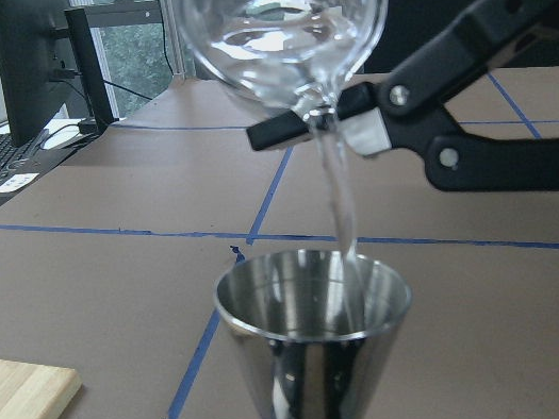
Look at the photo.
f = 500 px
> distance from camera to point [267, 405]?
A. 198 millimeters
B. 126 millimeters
A
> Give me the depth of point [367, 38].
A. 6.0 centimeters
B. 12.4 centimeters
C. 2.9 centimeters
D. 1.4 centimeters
B
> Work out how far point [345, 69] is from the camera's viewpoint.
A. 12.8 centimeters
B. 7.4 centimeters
A
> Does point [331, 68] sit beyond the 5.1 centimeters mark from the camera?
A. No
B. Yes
B
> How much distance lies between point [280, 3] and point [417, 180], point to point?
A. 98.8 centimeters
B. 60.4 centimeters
B
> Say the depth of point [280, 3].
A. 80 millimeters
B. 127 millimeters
B
